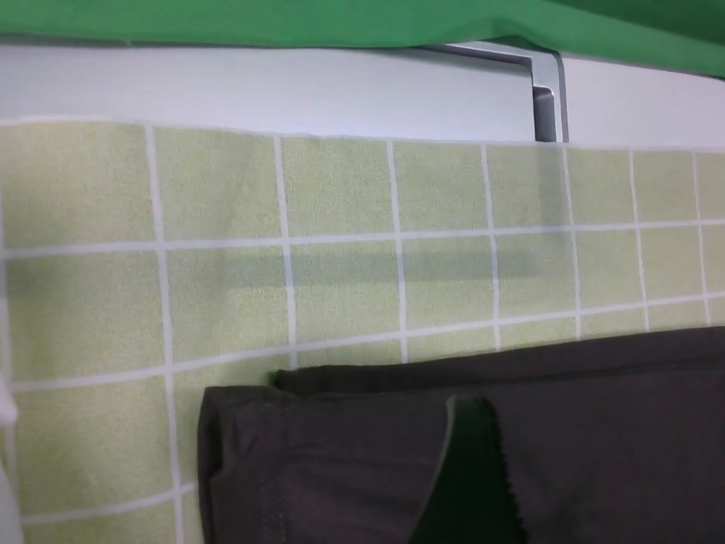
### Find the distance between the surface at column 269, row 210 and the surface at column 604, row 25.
6.8 inches

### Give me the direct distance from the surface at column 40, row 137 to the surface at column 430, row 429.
6.3 inches

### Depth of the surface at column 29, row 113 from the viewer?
8.1 inches

